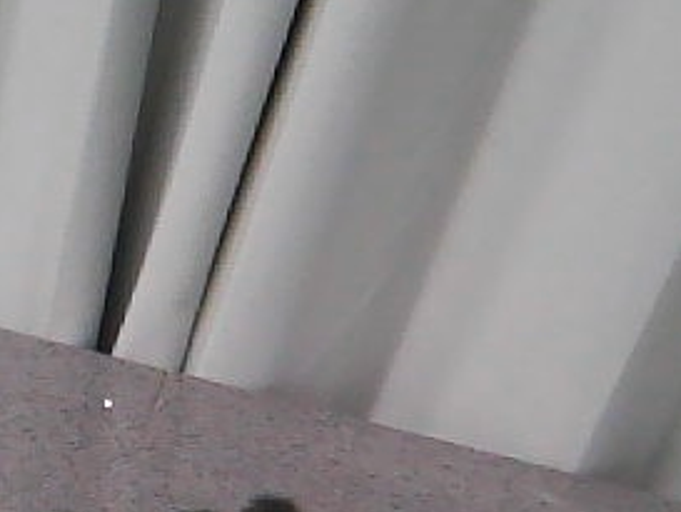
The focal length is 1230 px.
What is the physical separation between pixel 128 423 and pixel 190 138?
154 mm

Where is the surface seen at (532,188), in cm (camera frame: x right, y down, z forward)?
(10.4, -3.7, 68.3)

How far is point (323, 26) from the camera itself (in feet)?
2.04

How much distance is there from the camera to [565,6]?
65.1 centimetres

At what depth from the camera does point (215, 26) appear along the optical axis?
0.62m

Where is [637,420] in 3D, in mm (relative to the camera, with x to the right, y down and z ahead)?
(168, 94, 722)

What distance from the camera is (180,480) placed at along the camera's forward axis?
2.000ft

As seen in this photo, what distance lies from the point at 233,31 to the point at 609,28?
0.19 metres

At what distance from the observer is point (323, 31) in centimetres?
62.4

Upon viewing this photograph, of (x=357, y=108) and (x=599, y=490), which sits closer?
(x=357, y=108)

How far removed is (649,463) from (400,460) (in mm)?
164

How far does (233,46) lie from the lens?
2.042 ft

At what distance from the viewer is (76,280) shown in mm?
680

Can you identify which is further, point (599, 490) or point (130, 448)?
point (599, 490)

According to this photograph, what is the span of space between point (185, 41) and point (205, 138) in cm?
5.9

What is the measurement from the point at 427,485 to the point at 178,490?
5.64 inches

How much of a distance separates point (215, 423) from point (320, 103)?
182mm

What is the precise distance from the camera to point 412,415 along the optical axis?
75.3 centimetres

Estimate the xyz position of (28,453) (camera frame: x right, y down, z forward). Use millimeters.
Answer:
(-154, 97, 596)

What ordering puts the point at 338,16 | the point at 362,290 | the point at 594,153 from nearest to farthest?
the point at 338,16 < the point at 594,153 < the point at 362,290

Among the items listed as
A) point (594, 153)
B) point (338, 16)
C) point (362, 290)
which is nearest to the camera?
point (338, 16)

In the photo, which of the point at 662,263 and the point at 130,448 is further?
the point at 662,263

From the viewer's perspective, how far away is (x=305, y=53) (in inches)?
24.85
